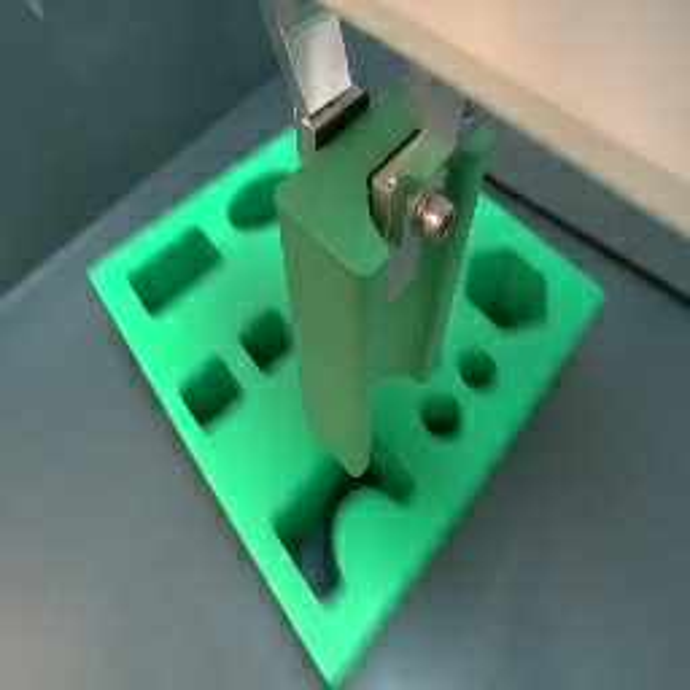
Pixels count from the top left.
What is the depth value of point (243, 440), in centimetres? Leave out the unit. 21.2
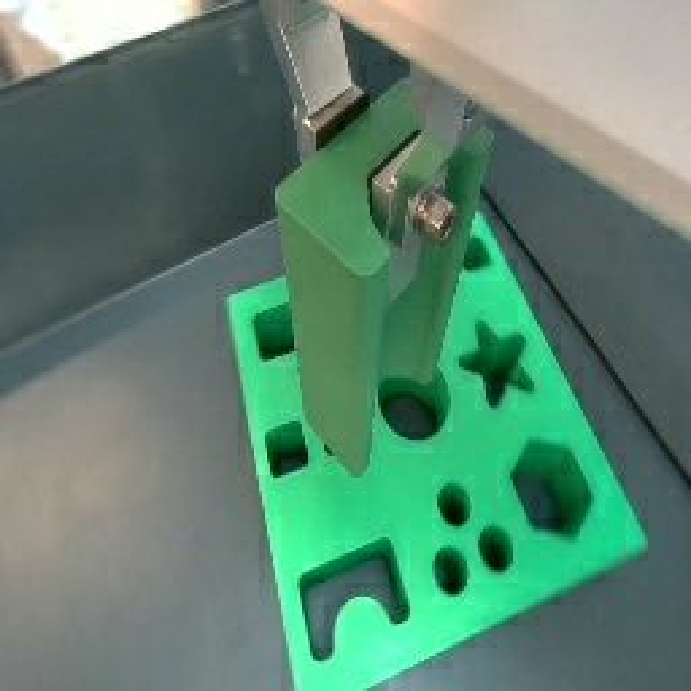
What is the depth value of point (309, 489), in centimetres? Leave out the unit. 28.1
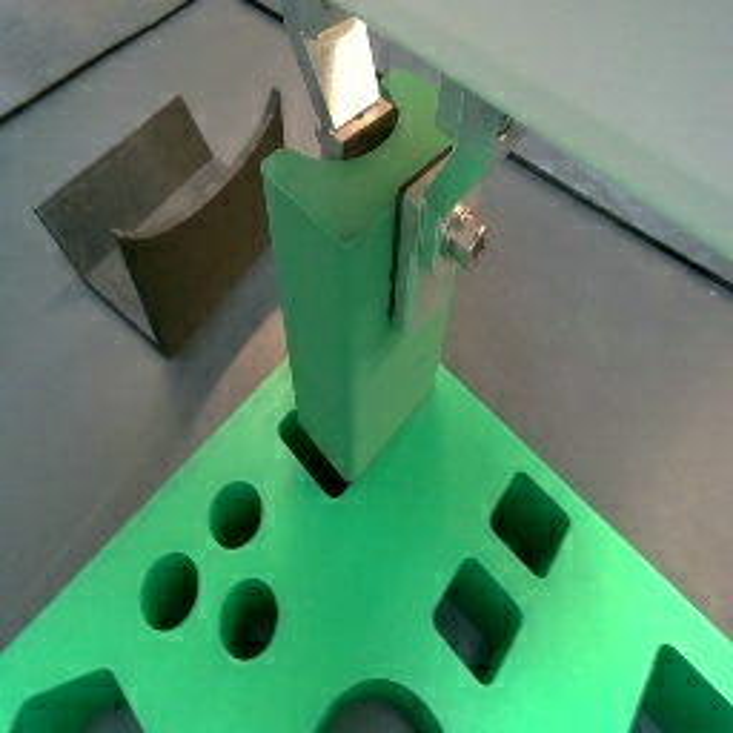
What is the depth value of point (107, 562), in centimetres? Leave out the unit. 17.2
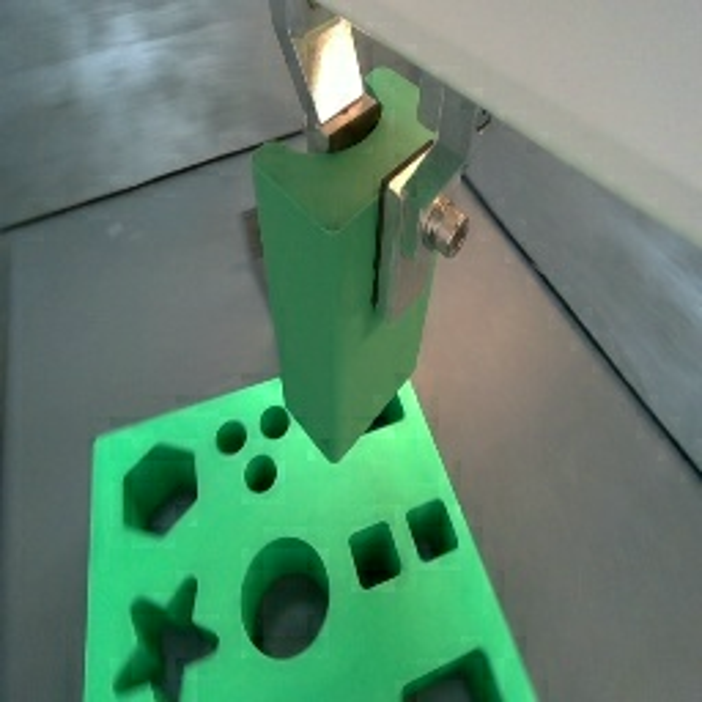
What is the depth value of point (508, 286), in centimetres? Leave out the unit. 44.8
